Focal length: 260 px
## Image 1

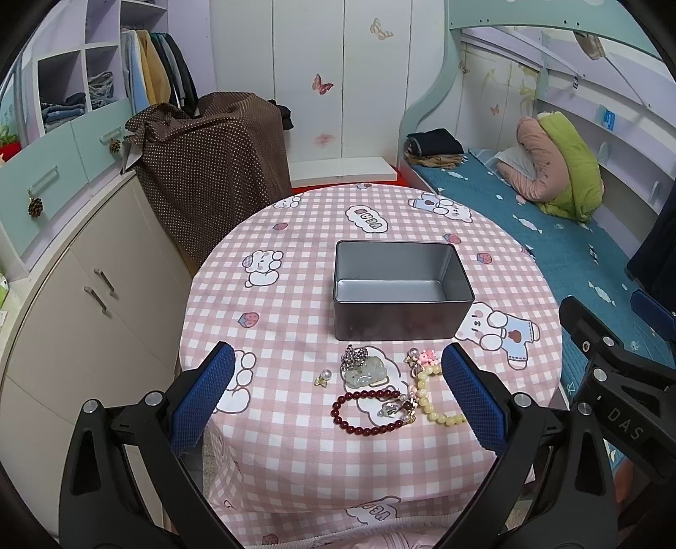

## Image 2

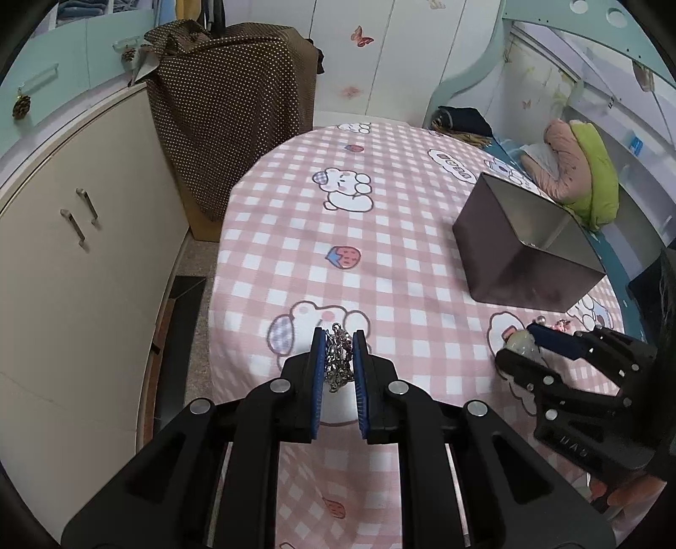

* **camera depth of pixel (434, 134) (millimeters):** 428
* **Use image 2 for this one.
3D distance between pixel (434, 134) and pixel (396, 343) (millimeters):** 438
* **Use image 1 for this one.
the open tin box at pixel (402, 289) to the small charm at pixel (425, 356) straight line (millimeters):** 106
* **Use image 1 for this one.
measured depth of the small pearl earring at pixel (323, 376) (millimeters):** 249
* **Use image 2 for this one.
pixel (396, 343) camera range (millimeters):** 160
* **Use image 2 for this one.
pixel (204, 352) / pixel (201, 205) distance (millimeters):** 562
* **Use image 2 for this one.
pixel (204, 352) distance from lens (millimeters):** 776
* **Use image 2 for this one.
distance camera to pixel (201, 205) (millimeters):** 899
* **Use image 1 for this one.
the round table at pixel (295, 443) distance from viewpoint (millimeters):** 201
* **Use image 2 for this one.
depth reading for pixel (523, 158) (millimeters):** 1198
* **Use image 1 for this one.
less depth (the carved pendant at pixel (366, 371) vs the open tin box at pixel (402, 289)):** carved pendant
